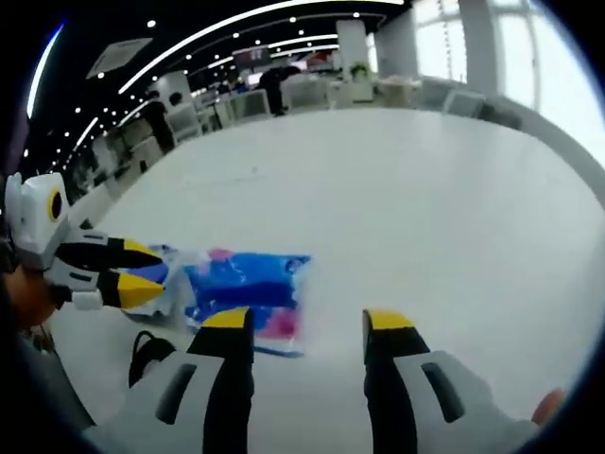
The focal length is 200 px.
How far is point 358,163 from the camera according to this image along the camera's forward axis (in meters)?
0.373

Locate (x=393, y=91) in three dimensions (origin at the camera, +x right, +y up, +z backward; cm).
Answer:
(126.7, 192.6, -225.6)

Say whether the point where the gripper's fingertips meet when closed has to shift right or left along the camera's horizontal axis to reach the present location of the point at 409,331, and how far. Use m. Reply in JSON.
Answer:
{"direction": "right", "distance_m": 0.032}

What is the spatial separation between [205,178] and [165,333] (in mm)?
388

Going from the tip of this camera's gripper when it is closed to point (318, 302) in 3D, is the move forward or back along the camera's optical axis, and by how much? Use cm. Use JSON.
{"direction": "forward", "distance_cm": 5.2}

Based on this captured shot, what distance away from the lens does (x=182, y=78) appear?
3571 mm

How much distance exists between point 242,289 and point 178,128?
9.437 ft

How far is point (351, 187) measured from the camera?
312 mm

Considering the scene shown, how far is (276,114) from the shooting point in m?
1.939

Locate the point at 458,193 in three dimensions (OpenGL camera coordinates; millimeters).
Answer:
(251, 50, -259)

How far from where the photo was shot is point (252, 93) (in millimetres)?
1733

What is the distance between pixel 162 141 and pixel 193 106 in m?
1.284

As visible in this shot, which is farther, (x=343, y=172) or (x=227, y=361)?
(x=343, y=172)

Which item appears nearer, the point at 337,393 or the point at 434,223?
the point at 337,393

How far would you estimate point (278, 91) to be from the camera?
1.805m

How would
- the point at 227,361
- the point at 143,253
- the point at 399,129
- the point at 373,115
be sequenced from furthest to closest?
the point at 373,115 → the point at 399,129 → the point at 143,253 → the point at 227,361

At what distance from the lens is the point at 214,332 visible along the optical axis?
0.074 meters

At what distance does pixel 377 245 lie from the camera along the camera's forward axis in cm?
21.7

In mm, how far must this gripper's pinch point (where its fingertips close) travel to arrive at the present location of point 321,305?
53

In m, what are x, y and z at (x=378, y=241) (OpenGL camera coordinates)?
(0.083, -0.020, -0.222)

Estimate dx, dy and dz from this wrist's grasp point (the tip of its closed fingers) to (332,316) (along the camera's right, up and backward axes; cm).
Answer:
(1.2, -2.7, -3.8)

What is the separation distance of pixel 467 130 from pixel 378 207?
65.7 cm

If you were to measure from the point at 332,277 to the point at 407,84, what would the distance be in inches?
117.90

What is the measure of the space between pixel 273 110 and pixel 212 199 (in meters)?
1.941

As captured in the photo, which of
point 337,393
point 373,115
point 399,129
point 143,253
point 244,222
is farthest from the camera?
point 373,115

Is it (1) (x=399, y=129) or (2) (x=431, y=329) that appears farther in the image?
(1) (x=399, y=129)

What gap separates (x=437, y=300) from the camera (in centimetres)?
15.2
